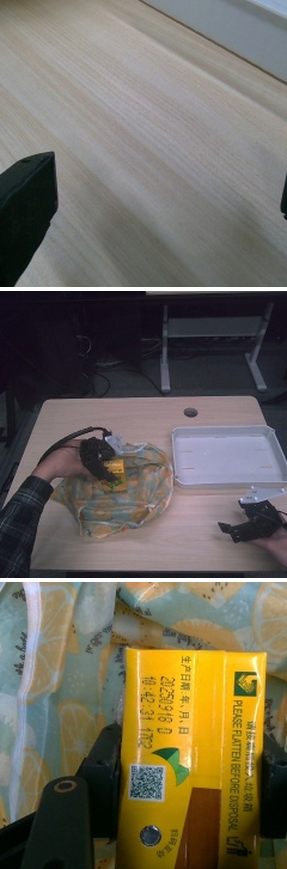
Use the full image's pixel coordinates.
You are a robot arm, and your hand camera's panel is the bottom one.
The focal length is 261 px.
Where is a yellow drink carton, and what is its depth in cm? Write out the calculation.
Position in the image: (190, 756)
Endpoints: (121, 757), (261, 763)
Apparent span = sqrt((261 - 121)^2 + (763 - 757)^2) = 140 px
True span: about 4.2 cm
Depth = focal length * true span / apparent span = 261 * 4.2 / 140 = 7.8 cm
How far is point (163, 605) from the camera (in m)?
0.14
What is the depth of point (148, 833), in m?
0.08
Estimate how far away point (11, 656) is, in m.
0.13
